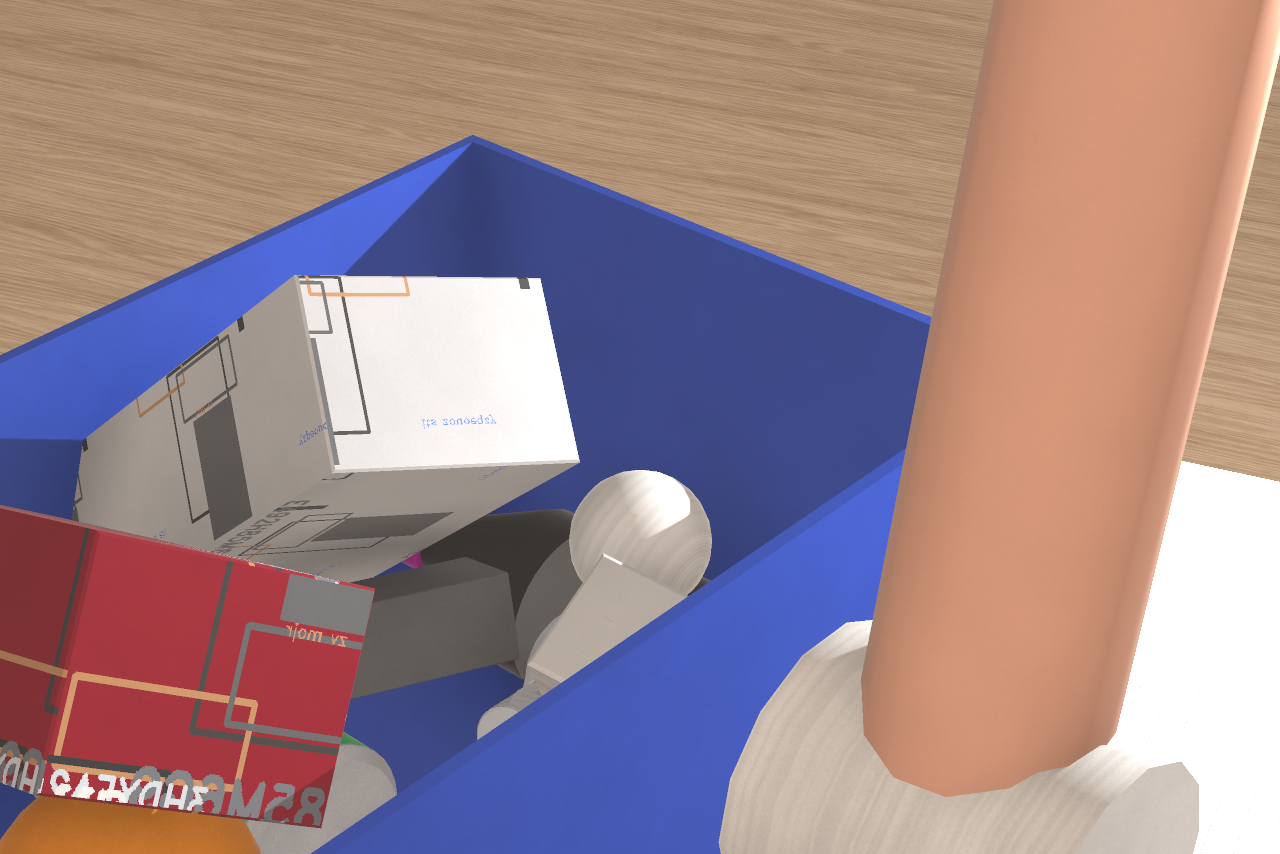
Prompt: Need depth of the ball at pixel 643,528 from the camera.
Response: 79.8 cm

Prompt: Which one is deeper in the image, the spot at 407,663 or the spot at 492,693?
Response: the spot at 492,693

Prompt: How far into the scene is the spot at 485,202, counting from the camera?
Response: 96.0 cm

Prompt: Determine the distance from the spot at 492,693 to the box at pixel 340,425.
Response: 23.3 cm

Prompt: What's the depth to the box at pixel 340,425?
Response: 72.8 cm

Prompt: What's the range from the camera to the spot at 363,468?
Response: 72.8 cm

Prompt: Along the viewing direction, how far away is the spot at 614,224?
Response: 91.6 cm

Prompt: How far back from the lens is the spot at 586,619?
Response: 76.8 cm

